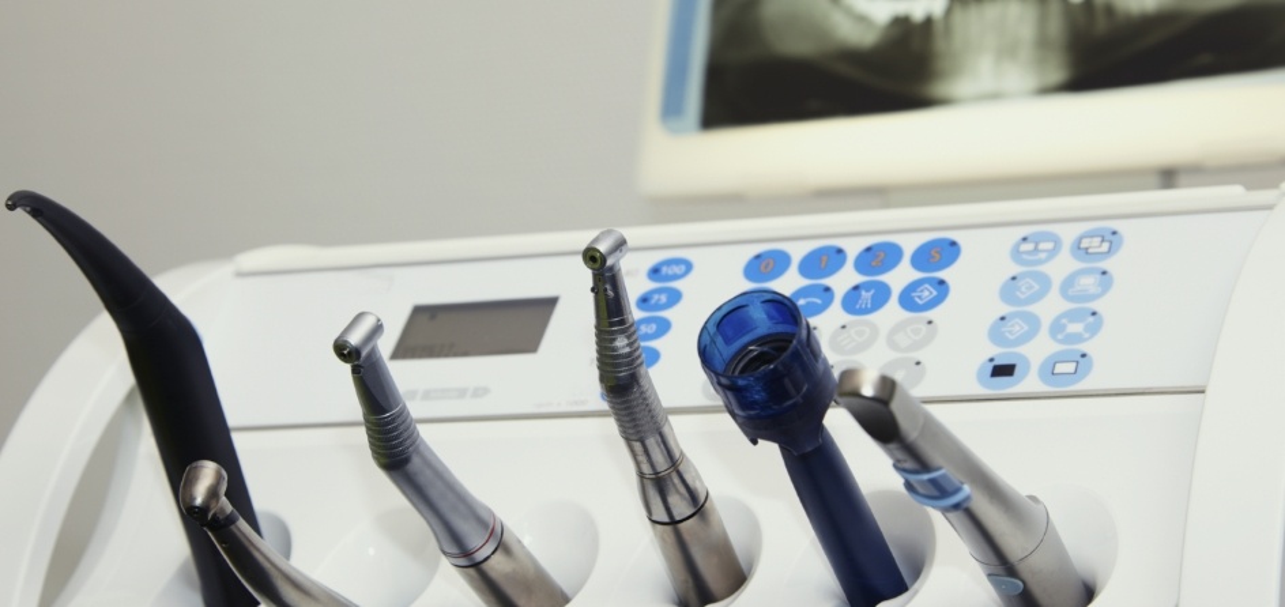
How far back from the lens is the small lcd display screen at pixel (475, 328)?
722 mm.
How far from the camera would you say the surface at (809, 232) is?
703 mm.
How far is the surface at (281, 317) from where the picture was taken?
762 mm.
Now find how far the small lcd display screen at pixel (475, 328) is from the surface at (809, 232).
129 mm.
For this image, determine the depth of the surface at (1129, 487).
578 mm.
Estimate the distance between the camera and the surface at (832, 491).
551 mm.
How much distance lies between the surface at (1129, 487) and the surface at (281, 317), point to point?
344 mm.
